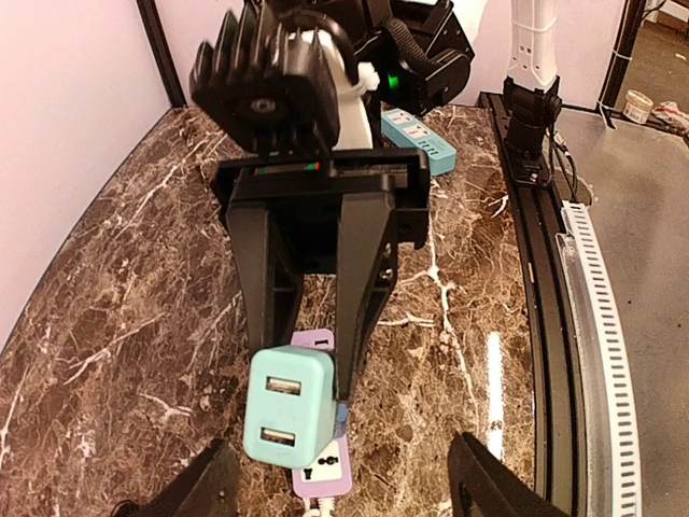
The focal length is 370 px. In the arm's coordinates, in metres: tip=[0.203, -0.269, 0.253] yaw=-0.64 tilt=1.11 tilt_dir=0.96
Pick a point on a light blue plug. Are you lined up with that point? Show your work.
Light blue plug: at (291, 404)
Going straight down, the gripper lands at: (363, 497)
Error right in the picture ≈ -0.018 m
Error up in the picture ≈ 0.019 m
Picture right, in the arm's axes = (cos(yaw), sin(yaw)) = (cos(-0.64), sin(-0.64)) = (0.802, -0.597)
Picture up, in the arm's axes = (-sin(yaw), cos(yaw)) = (0.597, 0.802)
Move = error right × picture right + error up × picture up = -0.018 × (0.802, -0.597) + 0.019 × (0.597, 0.802) = (-0.003, 0.026) m
Target = tip + move = (0.203, -0.269) + (-0.003, 0.026) = (0.200, -0.243) m
Distance to move = √((-0.003)² + 0.026²) = 0.026 m
Lined up (within 0.02 m)? 0.026 ≥ 0.02, so no
